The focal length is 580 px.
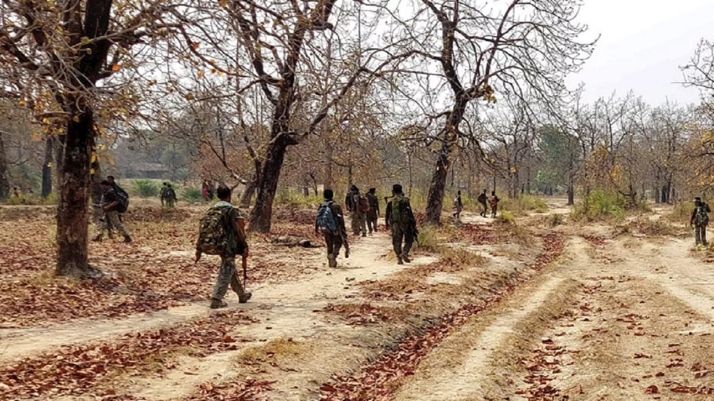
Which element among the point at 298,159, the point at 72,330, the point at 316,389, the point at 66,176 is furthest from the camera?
the point at 298,159

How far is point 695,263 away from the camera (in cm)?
1659

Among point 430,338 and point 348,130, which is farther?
point 348,130

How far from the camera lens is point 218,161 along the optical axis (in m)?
38.2

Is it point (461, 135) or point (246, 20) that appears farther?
point (461, 135)

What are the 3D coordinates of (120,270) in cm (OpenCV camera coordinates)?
(-454, 135, 1116)

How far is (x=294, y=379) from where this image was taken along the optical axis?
19.1ft

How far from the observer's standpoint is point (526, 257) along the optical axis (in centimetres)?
1741

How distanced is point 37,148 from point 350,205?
37.6 metres

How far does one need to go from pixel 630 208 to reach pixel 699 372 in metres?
32.4

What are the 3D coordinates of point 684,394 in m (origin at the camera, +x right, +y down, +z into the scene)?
(2.90, 1.72, 5.14)

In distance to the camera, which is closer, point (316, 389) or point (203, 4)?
point (316, 389)

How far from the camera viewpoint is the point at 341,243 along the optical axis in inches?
524

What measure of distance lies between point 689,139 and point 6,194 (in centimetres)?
4688

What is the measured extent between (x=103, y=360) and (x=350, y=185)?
17.9 meters

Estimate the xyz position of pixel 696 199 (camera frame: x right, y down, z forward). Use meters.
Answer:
(10.96, -0.05, 18.75)

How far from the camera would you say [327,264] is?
13875mm

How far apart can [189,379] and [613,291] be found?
9.37 m

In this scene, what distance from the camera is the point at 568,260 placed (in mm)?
17203

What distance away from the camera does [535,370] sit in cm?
638

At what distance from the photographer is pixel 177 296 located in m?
9.58

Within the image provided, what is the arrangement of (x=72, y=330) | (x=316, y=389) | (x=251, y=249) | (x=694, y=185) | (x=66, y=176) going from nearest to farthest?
(x=316, y=389) → (x=72, y=330) → (x=66, y=176) → (x=251, y=249) → (x=694, y=185)

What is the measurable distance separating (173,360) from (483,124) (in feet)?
49.5
